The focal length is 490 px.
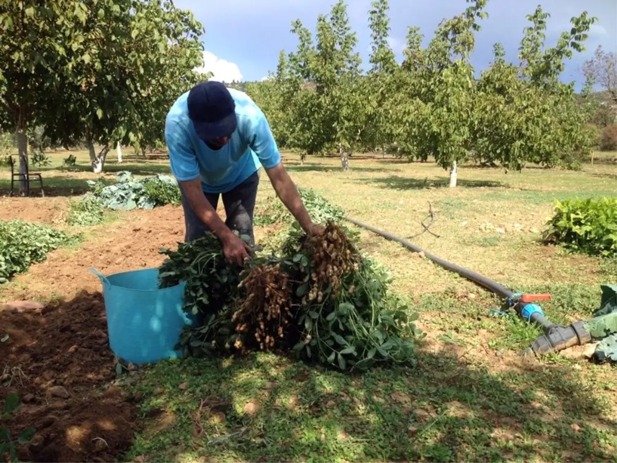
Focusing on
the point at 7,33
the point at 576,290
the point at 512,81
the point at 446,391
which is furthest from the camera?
the point at 512,81

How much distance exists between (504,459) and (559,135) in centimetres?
1314

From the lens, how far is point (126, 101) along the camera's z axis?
11289 mm

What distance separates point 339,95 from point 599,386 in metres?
20.8

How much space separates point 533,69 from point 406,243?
12.2 m

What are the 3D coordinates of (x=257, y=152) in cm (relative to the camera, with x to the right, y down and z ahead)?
(-31, -48, 301)

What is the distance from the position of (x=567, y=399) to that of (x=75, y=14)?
399 inches

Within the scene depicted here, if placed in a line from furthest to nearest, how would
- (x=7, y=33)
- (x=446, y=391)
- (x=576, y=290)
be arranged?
(x=7, y=33) > (x=576, y=290) > (x=446, y=391)

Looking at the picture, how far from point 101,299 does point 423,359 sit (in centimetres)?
286

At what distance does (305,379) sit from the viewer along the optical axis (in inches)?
109

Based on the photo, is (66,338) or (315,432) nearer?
(315,432)

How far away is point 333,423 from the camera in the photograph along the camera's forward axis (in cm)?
241

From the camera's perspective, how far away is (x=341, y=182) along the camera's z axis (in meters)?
17.0

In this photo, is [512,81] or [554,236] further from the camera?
[512,81]

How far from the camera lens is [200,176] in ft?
10.6

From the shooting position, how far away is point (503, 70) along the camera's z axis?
551 inches

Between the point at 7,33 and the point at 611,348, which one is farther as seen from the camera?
the point at 7,33

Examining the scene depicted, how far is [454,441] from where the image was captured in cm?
232

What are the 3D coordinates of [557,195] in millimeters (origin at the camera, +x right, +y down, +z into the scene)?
(6321, -920, 12523)

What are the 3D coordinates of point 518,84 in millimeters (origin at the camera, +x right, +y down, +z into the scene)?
(5921, -4153, 13914)

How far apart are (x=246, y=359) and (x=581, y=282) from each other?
3.75 metres

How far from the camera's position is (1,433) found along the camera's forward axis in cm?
163

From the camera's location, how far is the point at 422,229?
7852 mm
